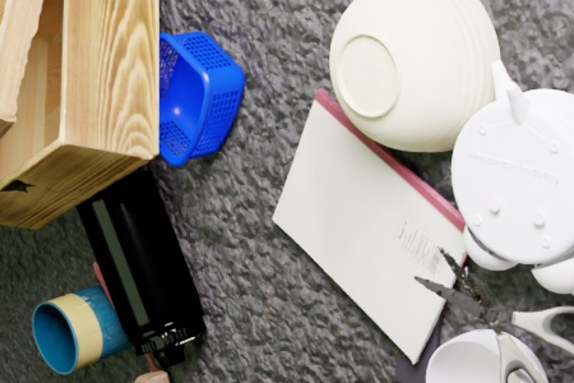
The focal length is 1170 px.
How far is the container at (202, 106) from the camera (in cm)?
112.3
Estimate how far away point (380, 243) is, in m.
1.024
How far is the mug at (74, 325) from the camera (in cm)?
130.6
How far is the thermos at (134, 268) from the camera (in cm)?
122.2
